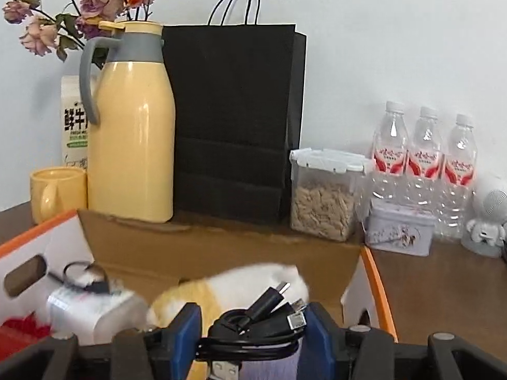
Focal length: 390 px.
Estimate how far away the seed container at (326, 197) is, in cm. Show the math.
True span ≈ 11.7 cm
Edge pixels: (291, 192), (365, 198)
Span in pixels = sqrt((365 - 291)^2 + (198 - 192)^2) = 74 px
Distance = focal length * true span / span in pixels = 390 * 11.7 / 74 = 61.7 cm
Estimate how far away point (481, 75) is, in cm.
56.1
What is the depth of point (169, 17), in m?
0.700
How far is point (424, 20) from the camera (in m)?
0.565
